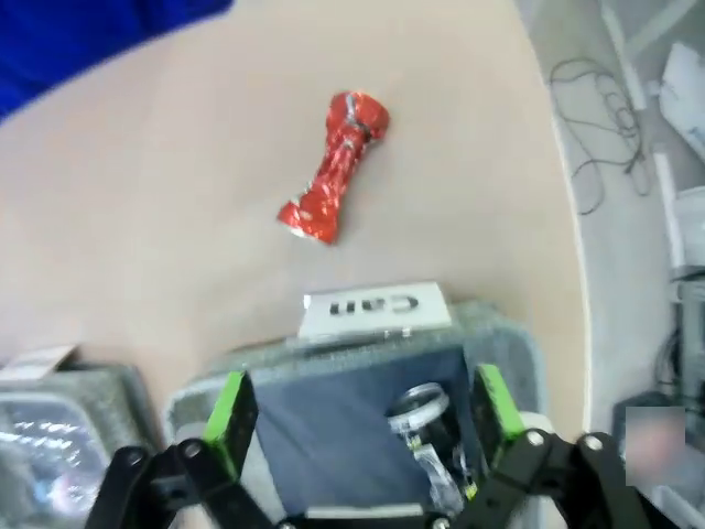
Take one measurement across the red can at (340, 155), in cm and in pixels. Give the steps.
Physical size ≈ 12.1 cm
Edge pixels: (303, 236), (369, 95)
Size in pixels = √((369 - 303)² + (236 - 95)²) = 156 px
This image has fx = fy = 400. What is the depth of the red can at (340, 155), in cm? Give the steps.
Depth = focal length × physical size / size in pixels = 400 × 12.1 / 156 = 31.0 cm
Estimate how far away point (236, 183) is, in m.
0.352
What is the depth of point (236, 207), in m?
0.353
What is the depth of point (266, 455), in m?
0.353
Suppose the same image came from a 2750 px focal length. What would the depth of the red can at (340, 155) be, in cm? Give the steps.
Depth = focal length × physical size / size in pixels = 2750 × 12.1 / 156 = 213.3 cm
